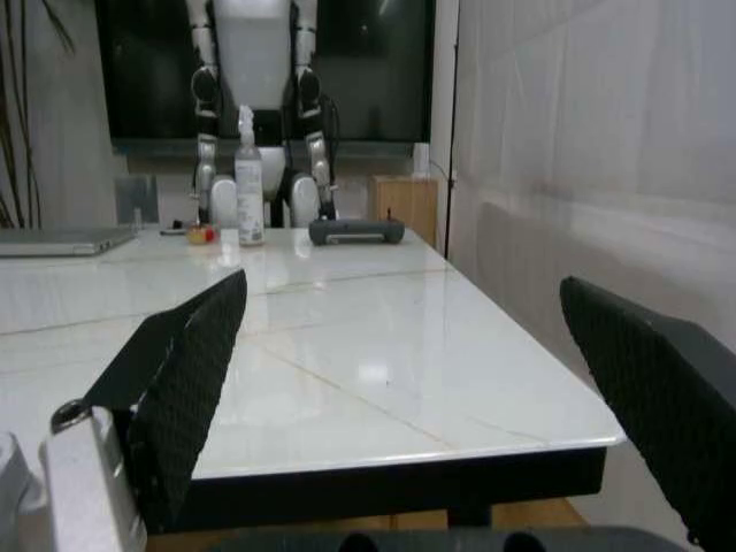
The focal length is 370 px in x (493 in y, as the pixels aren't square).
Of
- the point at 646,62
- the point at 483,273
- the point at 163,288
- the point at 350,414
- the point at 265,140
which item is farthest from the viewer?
the point at 483,273

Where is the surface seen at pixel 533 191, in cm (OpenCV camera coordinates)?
(61.8, -24.1, 134.6)

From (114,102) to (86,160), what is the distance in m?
0.42

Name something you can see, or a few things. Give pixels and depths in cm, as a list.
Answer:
- spray bottle (247, 178): 76.6 cm

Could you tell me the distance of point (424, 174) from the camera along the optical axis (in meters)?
2.37

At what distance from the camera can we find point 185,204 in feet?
8.05

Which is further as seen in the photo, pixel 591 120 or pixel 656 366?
pixel 591 120

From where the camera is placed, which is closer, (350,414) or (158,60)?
(350,414)

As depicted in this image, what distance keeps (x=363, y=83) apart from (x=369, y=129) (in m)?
0.20

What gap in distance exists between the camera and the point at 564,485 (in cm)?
29.0

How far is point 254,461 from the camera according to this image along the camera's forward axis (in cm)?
25.7

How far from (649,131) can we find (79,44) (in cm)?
288.1

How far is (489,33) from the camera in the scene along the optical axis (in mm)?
1632

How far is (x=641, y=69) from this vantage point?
2.857ft

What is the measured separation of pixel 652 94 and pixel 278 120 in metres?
0.94

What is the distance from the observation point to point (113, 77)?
2.16 metres

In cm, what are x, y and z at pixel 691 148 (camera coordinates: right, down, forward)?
(68.2, -20.4, 76.1)

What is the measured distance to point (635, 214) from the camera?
2.974 ft
